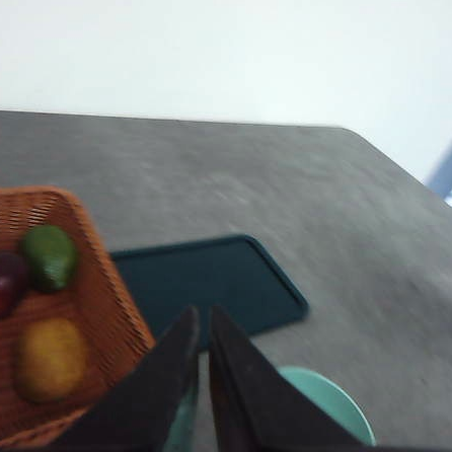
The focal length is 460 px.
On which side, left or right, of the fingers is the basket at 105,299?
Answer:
Left
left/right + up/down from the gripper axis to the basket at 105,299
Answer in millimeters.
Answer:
99 millimeters left, 174 millimeters down
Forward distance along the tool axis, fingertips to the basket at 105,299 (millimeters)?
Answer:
~293 millimeters
